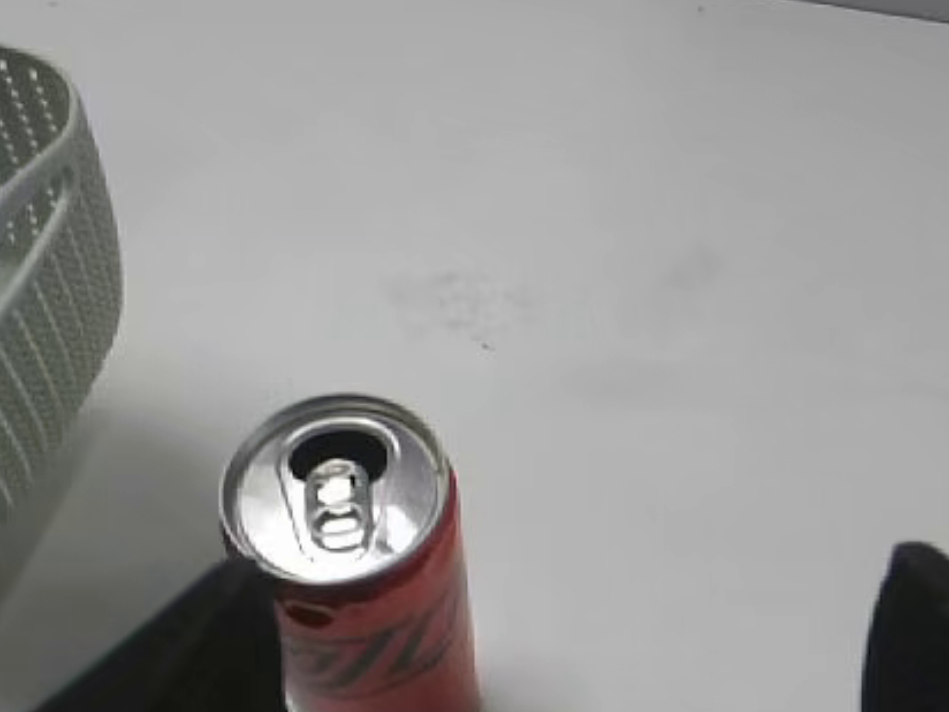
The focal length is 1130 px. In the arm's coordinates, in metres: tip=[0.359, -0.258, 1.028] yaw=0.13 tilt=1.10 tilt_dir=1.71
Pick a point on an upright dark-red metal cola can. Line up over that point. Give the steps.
Upright dark-red metal cola can: at (362, 602)
Spot straight below the gripper: below the picture
Gap right in the picture ~ -0.049 m
Gap up in the picture ~ 0.069 m
Picture right, in the arm's axes = (cos(yaw), sin(yaw)) = (cos(0.13), sin(0.13)) = (0.992, 0.130)
Picture up, in the arm's axes = (-sin(yaw), cos(yaw)) = (-0.130, 0.992)
Move = gap right * picture right + gap up * picture up = -0.049 * (0.992, 0.130) + 0.069 * (-0.130, 0.992) = (-0.058, 0.062) m
Goal = tip + move = (0.359, -0.258) + (-0.058, 0.062) = (0.301, -0.196) m
Length of the move = sqrt((-0.058)**2 + 0.062**2) = 0.085 m
Lined up to begin with (within 0.02 m)? 0.085 >= 0.02, so no
